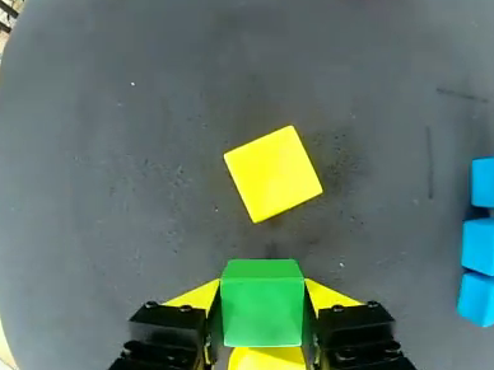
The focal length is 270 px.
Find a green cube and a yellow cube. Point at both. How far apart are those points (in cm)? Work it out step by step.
Green cube: pixel (261, 290), depth ≈ 9.2 cm
Yellow cube: pixel (273, 174), depth ≈ 10.1 cm
Difference in the image plane ≈ 4.2 cm
Depth difference = 10.1 - 9.2 = 0.9 cm
Distance = √(difference in the image plane² + depth difference²) = √(4.2² + 0.9²) = 4.3 cm
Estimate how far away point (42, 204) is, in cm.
12.6
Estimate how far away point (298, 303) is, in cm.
9.3
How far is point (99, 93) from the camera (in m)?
0.128
